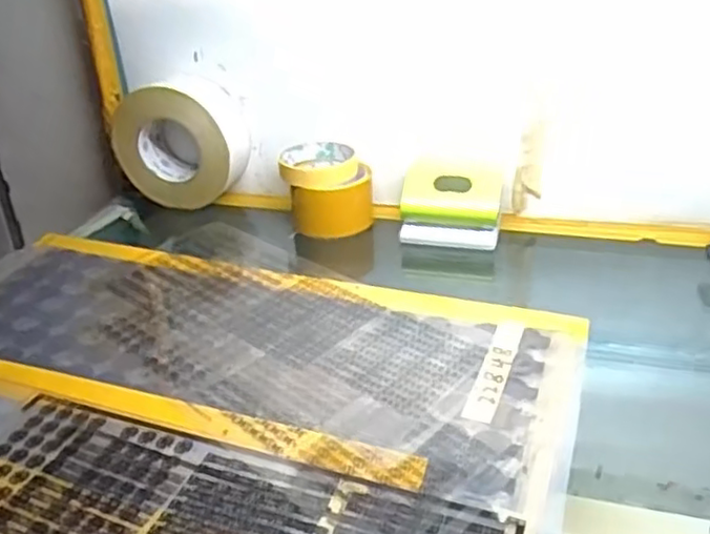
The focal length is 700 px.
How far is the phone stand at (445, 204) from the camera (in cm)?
70.8
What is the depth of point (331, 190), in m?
0.711
